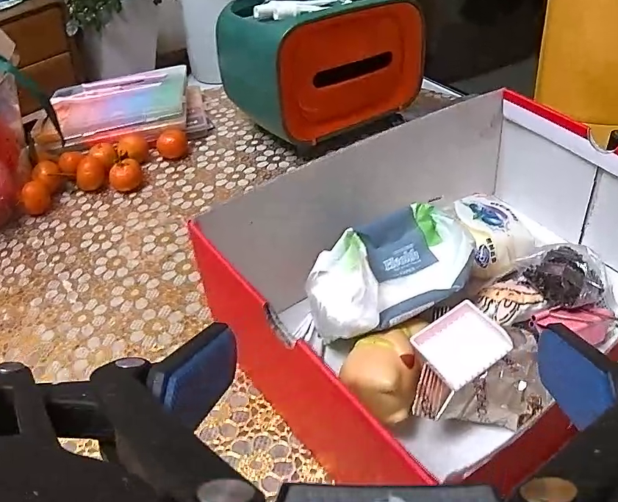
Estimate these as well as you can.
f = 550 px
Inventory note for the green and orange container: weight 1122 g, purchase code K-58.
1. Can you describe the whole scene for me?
An open red box with a pale interior sits on a table with a floral-patterned covering, holding assorted packets, a small open pink-and-white box and a yellowish object. Behind it are a green and orange tissue-box-like container, a group of small orange fruits and some flat plastic cases. Dark gripper fingers with blue pads reach in from the bottom of the view.
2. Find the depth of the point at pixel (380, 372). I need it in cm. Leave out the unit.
29.4
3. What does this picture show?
It shows a gripper's view of an open red box filled with packets and small items on a patterned table, with orange fruits and a green and orange container nearby.
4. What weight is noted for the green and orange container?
1122 g
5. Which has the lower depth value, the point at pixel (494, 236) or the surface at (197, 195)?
point at pixel (494, 236)
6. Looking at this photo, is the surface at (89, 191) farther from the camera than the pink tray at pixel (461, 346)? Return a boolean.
True
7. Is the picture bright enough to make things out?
Yes, the scene is lit well enough to see the main objects clearly.
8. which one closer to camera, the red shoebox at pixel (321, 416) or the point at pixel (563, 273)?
red shoebox
